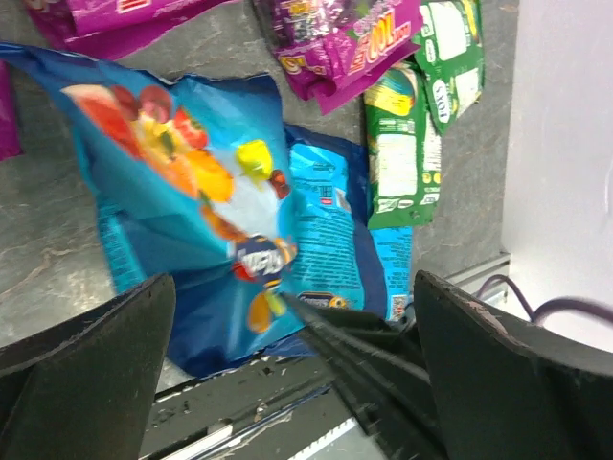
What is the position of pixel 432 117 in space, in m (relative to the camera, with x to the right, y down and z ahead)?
(0.131, -0.117, 0.434)

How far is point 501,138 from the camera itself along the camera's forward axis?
25.85 inches

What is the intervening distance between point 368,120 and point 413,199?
0.093 metres

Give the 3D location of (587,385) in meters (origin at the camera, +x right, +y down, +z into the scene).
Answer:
(0.042, 0.023, 0.061)

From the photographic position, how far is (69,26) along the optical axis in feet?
0.651

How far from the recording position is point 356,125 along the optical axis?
1.320ft

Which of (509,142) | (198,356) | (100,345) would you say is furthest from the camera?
(509,142)

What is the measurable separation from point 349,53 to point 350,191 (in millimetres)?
118

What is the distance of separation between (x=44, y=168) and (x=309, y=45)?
0.188 m

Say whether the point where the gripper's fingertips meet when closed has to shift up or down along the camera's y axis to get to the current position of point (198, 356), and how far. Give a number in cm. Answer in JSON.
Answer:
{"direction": "down", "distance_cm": 3.7}

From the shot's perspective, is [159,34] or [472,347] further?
[159,34]

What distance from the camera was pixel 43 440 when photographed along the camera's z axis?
71 mm

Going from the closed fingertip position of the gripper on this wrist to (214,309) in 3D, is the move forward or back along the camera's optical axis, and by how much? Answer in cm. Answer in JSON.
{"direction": "forward", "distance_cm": 4.1}

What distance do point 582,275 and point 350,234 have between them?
509 millimetres

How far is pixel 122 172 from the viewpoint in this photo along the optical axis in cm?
18.8

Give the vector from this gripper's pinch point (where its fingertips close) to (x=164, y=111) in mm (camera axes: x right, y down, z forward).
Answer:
(-68, -80, 62)

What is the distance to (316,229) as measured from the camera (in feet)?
1.064

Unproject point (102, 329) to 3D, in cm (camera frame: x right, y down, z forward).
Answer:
(-4.7, 2.3, 9.4)

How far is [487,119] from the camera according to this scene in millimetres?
611

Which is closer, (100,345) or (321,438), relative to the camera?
(100,345)

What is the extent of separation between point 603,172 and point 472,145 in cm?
21.7

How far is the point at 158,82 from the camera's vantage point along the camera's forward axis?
0.216 metres

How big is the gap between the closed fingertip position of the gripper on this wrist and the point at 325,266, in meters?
0.179

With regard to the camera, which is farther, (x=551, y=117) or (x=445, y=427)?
(x=551, y=117)

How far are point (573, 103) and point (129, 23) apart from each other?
66.8cm

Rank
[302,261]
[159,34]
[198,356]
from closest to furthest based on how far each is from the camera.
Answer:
[198,356] < [159,34] < [302,261]

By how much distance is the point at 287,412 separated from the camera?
1.251 feet
